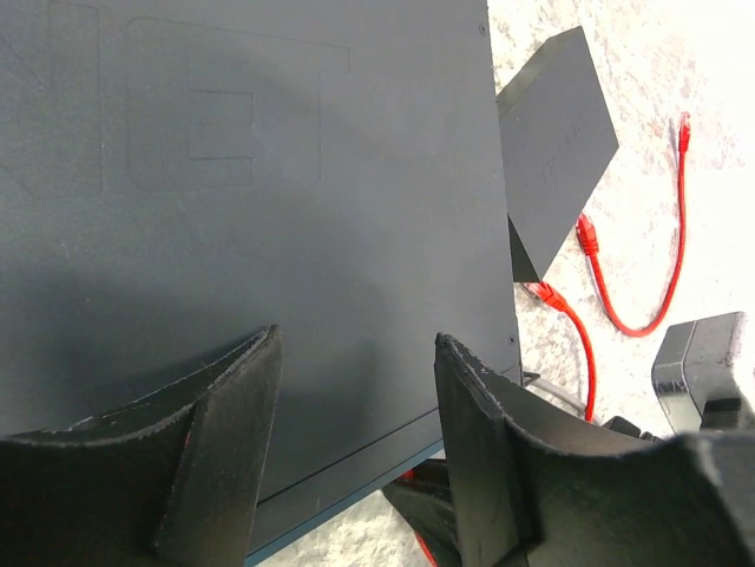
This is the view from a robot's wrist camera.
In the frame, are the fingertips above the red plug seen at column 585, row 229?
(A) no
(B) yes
(A) no
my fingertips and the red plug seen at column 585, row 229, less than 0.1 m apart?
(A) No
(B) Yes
(A) No
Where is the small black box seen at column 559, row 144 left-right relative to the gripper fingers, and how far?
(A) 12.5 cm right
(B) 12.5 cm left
(A) 12.5 cm right
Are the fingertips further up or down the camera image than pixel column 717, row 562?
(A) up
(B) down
(A) up
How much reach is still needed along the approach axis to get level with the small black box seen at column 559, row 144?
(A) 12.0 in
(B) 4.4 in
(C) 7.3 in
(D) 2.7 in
(C) 7.3 in
